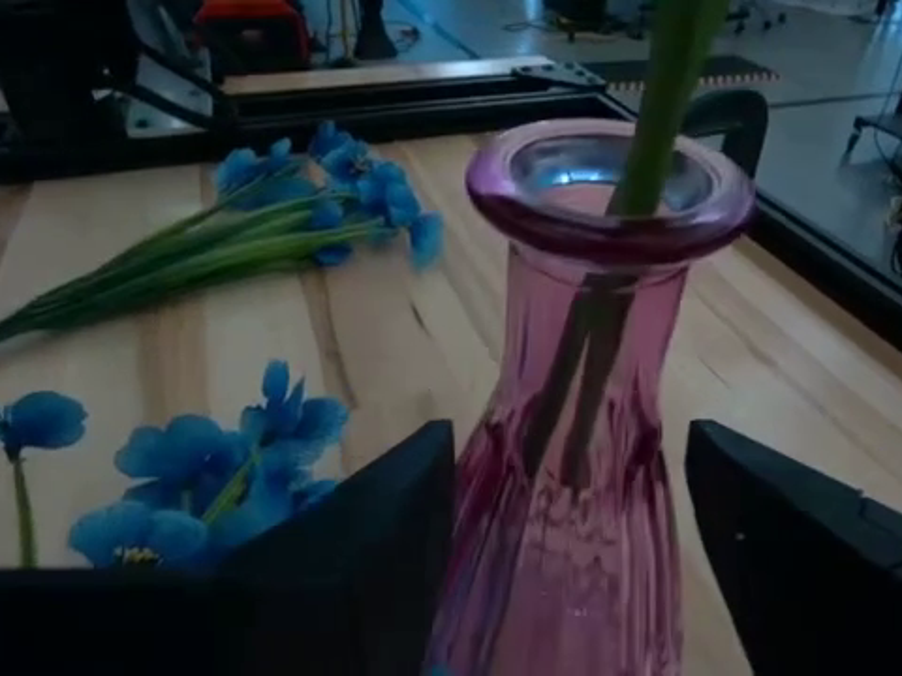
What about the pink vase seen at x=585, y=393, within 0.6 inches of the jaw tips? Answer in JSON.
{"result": false}
